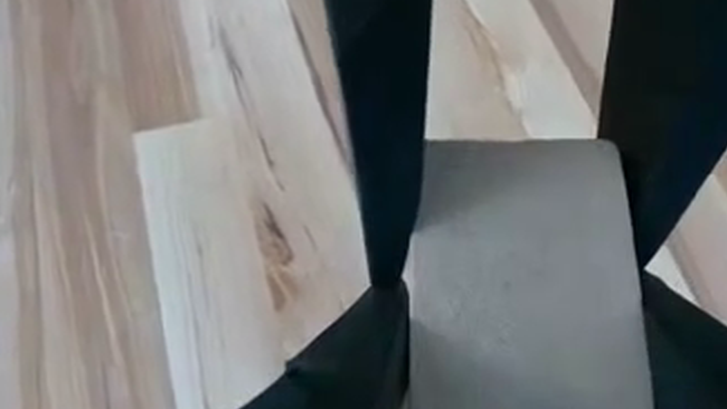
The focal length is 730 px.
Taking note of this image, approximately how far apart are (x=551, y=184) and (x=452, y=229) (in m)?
0.02

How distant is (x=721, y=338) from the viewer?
0.08 metres

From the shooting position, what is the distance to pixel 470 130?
35.4 cm

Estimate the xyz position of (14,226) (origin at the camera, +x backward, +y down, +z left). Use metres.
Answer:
(-0.328, 0.009, 0.147)

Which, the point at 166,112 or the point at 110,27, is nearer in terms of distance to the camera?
the point at 166,112

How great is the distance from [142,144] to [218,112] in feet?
0.12

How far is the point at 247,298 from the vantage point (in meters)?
0.31

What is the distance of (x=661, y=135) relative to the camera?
102 mm

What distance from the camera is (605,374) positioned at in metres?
0.09

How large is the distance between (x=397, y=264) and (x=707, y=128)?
49mm

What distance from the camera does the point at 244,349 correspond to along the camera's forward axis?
299 millimetres

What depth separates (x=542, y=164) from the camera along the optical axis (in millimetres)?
108

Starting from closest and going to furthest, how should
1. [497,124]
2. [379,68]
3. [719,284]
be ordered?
[379,68], [719,284], [497,124]

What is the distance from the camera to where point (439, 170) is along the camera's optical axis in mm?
109

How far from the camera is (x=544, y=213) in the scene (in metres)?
0.10

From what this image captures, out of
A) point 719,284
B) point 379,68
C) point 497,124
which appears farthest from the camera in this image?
point 497,124

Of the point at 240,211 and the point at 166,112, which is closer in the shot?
the point at 240,211

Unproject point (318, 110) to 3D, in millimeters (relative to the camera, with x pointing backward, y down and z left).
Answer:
(-361, -46, 21)

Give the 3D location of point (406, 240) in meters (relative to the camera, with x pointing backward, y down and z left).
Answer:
(-0.107, 0.005, -0.007)

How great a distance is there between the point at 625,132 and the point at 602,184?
0.01 meters

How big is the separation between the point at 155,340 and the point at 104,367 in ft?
0.07

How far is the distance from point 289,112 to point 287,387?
29.5 centimetres

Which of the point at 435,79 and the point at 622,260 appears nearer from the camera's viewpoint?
the point at 622,260
